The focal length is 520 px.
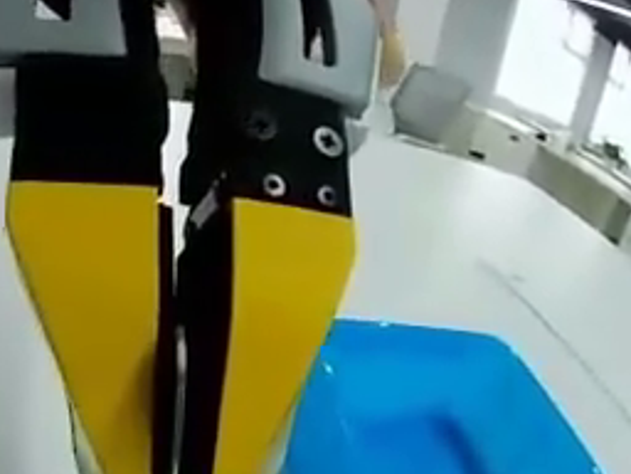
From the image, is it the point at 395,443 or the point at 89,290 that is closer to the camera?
the point at 89,290

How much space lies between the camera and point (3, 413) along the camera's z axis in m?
0.169

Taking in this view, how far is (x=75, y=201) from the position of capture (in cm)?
6.3

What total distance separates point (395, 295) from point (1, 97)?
33.3cm

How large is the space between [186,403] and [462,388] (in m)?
0.208

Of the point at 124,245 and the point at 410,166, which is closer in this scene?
the point at 124,245

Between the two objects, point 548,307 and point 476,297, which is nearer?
point 476,297

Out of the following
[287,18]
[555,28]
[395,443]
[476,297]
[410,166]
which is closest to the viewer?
[287,18]

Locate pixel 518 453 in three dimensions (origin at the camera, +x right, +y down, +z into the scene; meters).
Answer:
(0.101, 0.092, 0.218)

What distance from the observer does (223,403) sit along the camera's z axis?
68 mm

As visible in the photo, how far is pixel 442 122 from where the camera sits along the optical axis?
7.864ft

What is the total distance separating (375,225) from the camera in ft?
1.631

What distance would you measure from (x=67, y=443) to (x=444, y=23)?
4409 millimetres

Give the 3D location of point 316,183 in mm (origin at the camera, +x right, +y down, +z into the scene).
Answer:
(0, -8, 83)

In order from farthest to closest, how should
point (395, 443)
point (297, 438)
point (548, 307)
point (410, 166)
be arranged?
point (410, 166) → point (548, 307) → point (395, 443) → point (297, 438)

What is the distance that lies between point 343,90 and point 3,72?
56 millimetres

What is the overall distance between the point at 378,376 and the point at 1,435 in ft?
0.531

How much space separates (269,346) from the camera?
72 mm

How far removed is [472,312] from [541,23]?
5.441 metres

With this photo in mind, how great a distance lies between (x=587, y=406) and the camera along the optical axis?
13.23 inches

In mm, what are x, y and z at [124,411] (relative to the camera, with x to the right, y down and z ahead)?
(-24, 22, 61)

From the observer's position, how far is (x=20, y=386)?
186 millimetres

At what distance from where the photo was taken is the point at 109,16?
7.5 centimetres
